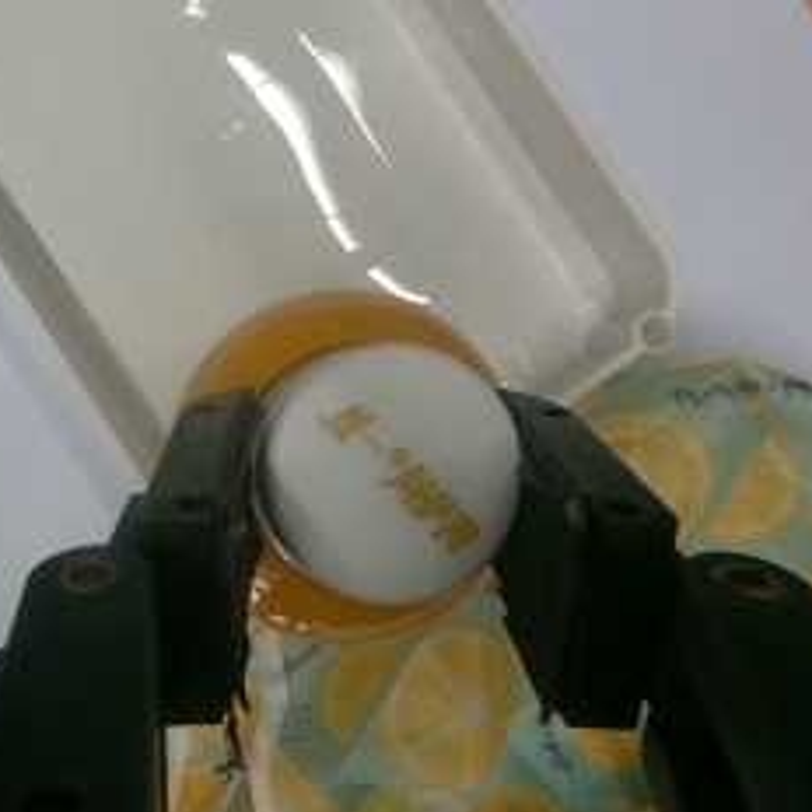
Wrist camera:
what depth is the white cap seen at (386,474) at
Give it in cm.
9.3 centimetres or so.
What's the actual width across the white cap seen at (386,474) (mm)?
It measures about 32 millimetres.
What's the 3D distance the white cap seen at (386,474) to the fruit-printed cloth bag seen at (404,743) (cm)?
The distance is about 14.7 centimetres.
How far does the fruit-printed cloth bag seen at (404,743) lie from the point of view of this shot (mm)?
It's 212 millimetres away.
